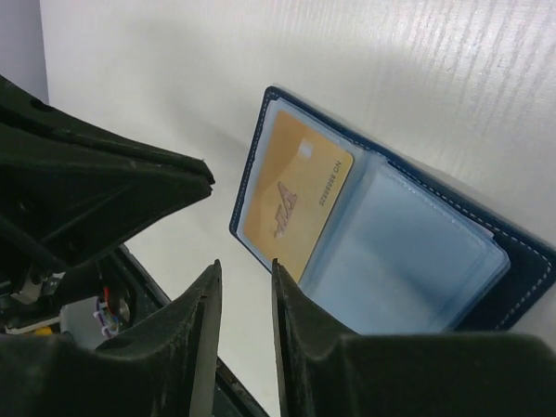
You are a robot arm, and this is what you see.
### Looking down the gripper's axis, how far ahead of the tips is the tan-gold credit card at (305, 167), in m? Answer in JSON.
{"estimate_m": 0.062}

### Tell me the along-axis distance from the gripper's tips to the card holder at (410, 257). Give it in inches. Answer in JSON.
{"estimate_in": 0.2}

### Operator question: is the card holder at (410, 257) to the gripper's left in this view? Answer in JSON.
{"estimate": false}

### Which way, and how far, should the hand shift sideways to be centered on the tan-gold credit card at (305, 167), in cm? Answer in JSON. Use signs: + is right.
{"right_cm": 2.9}

